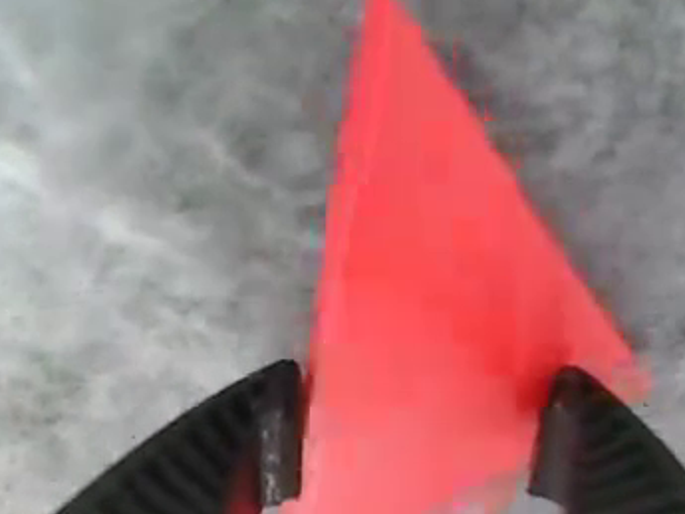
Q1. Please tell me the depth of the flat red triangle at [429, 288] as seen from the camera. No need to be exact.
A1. The depth is 124 millimetres.

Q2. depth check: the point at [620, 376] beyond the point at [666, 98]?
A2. yes

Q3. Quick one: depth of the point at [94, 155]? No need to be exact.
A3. It's roughly 121 millimetres from the lens.

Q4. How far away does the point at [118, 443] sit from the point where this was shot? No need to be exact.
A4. Approximately 144 millimetres.

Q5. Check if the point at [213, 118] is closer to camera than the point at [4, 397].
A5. yes

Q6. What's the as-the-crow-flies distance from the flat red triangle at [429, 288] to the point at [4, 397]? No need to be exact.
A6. Close to 69 millimetres.

